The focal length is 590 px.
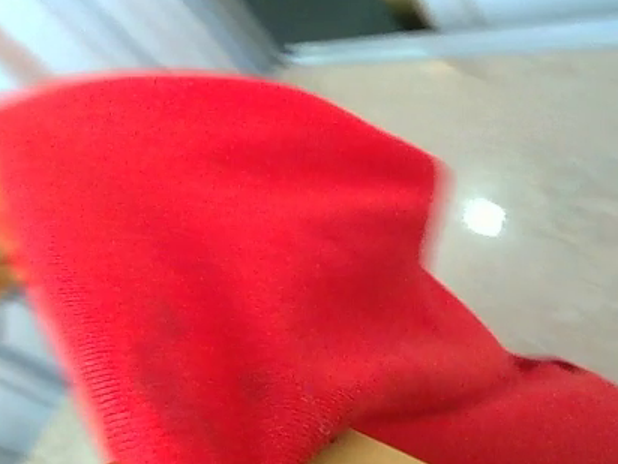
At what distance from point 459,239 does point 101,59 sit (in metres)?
0.503

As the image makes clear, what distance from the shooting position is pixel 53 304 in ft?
0.239

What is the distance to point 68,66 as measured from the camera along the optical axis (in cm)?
70.5

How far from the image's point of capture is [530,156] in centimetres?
51.5

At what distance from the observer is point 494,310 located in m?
0.456

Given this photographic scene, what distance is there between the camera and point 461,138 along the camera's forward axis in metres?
0.571

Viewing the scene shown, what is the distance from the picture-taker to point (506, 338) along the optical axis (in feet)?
1.439

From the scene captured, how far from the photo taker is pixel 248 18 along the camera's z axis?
83.7 centimetres

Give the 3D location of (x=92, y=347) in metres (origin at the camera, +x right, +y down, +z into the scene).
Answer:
(-0.026, 0.014, 0.070)

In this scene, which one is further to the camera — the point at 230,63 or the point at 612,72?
the point at 230,63

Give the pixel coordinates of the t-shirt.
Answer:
[237,319]

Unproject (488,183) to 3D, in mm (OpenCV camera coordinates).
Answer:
(154, -42, 523)

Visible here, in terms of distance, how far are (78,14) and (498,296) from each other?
583 mm

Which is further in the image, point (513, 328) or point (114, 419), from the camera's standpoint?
point (513, 328)

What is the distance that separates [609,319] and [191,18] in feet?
2.109

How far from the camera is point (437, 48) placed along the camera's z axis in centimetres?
66.7
